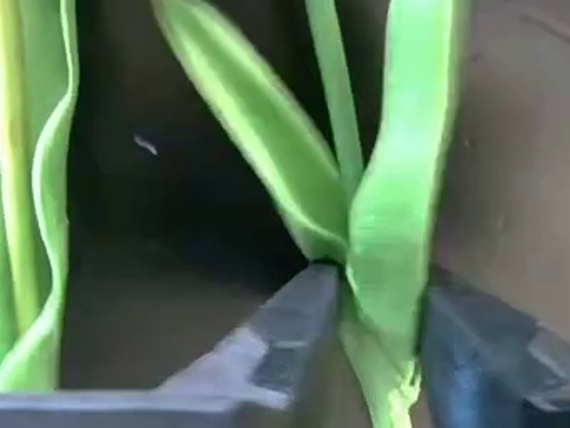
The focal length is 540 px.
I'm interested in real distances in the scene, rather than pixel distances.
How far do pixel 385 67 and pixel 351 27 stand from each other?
0.011 metres

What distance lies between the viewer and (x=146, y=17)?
0.093 meters

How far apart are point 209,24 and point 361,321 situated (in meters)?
0.058

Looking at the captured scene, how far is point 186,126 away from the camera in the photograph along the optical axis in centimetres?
9.7

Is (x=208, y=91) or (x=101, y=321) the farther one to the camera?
(x=101, y=321)

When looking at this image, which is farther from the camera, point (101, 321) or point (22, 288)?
point (101, 321)

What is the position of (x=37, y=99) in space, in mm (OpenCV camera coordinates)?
(-37, -18, 84)

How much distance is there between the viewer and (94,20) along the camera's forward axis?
3.59 inches

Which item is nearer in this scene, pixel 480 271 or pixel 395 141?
pixel 395 141

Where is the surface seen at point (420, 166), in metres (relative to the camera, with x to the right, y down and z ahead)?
(0.022, -0.008, 0.087)

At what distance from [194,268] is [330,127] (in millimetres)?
38

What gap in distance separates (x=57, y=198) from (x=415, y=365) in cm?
6.7

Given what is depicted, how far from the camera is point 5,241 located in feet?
0.286

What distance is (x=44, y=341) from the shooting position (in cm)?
8.9

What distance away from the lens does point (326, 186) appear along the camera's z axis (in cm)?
9.4

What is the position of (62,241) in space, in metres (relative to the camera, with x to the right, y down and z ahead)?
(-0.035, 0.004, 0.090)

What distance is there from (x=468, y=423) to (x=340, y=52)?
6.1cm

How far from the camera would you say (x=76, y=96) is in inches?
3.37

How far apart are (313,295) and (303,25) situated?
4.6 centimetres

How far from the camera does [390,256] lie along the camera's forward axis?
0.091 m

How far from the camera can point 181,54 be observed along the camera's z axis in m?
0.089
